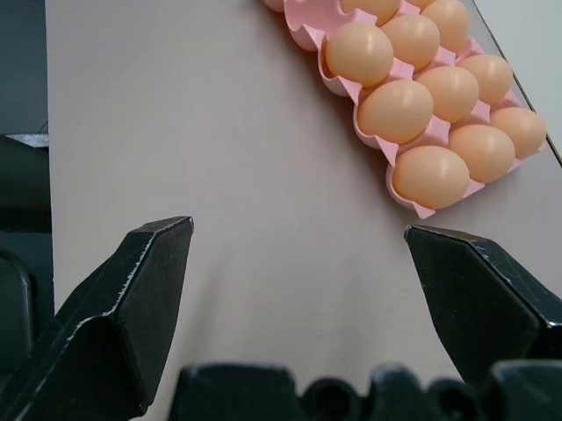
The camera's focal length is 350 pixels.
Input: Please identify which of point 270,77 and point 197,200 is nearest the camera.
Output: point 197,200
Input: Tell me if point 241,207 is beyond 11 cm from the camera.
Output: Yes
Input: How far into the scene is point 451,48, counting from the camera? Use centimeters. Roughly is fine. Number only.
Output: 25
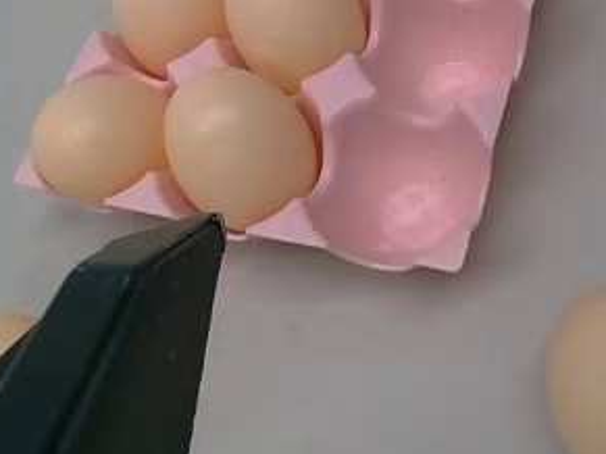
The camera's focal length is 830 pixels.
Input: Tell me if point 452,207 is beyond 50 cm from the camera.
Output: No
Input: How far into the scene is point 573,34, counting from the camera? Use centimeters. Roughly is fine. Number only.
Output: 24
